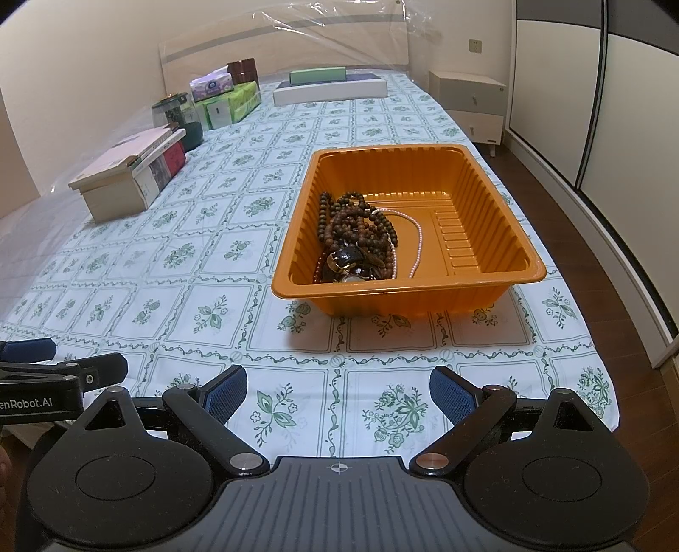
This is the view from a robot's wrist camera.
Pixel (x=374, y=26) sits 135 centimetres from the camera.
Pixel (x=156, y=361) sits 26 centimetres from the camera.
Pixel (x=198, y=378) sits 24 centimetres from the camera.
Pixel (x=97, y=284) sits 36 centimetres from the camera.
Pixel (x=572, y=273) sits 100 centimetres from the camera.
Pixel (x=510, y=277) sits 21 centimetres from the camera.
